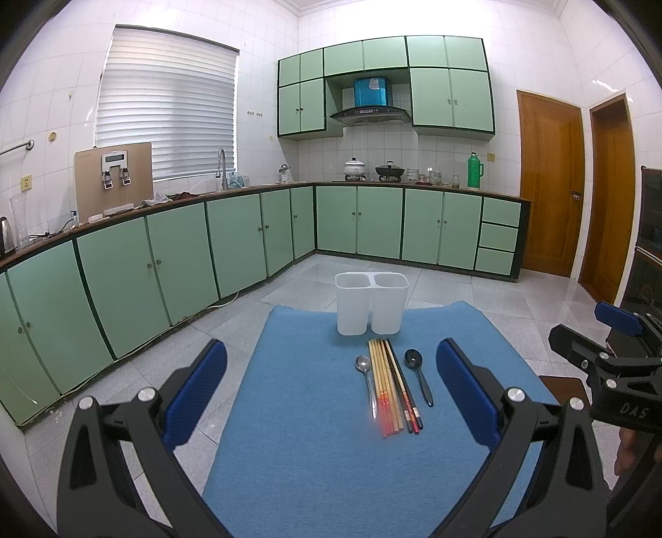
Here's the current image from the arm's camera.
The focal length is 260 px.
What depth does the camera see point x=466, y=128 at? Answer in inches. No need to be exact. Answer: around 71 in
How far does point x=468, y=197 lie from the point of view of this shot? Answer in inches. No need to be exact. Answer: around 76 in
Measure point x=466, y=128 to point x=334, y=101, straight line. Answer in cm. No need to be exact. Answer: around 150 cm
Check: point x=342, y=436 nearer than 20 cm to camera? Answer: no
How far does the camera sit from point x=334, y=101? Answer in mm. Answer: around 2437 mm
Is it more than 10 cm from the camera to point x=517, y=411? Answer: no
